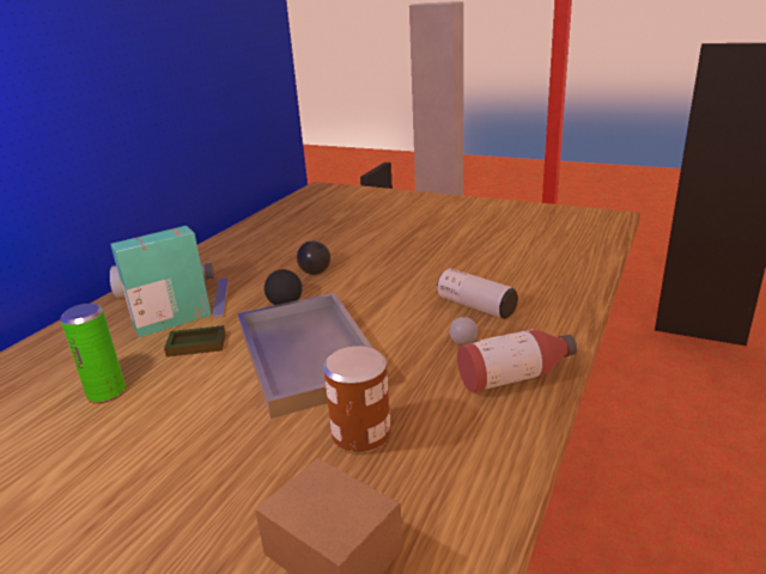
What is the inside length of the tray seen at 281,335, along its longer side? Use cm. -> 24cm
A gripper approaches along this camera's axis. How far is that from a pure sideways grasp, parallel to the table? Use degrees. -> 27°
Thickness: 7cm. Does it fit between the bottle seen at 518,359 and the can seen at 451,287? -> yes
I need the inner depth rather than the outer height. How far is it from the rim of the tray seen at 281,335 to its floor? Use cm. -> 2cm
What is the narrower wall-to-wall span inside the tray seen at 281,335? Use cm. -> 15cm
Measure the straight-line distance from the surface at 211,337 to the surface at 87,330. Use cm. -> 21cm
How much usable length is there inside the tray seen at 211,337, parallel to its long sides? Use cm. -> 7cm
